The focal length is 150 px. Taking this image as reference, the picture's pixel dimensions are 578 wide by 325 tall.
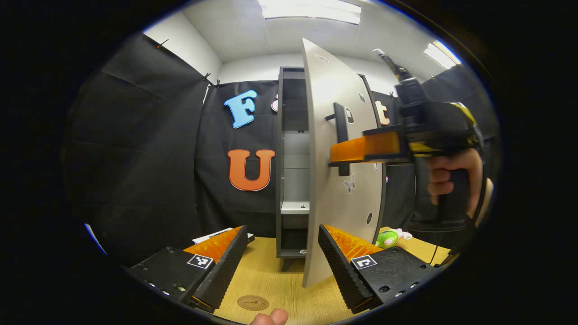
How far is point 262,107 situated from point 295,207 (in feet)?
2.889

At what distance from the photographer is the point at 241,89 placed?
1046 millimetres

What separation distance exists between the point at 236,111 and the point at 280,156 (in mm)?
777

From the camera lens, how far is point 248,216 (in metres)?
0.821

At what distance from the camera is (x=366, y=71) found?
43.38 inches

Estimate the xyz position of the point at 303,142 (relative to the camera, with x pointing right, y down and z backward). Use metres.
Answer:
(0.082, -0.124, -0.732)

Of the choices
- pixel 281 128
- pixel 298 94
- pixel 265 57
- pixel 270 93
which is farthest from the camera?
pixel 265 57

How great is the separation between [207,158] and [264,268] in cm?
81.1

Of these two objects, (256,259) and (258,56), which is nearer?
(256,259)

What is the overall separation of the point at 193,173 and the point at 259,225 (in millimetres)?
575

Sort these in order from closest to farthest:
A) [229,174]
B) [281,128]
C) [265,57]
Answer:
[281,128]
[229,174]
[265,57]

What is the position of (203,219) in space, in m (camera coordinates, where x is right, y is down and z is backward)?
(-0.578, 0.435, -0.806)

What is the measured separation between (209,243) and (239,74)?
1.660 m

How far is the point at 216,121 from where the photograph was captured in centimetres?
93.4

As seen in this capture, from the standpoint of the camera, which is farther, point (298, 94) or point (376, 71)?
point (376, 71)

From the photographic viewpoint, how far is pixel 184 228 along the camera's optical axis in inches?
25.77

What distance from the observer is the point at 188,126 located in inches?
30.88

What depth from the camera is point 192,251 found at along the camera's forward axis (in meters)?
0.073

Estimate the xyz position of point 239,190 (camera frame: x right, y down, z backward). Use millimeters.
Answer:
(-301, 187, -844)

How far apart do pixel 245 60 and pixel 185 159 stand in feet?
5.035

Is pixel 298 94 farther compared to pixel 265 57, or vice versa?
pixel 265 57

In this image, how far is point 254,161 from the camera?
0.885 m

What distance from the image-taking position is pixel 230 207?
0.830 meters
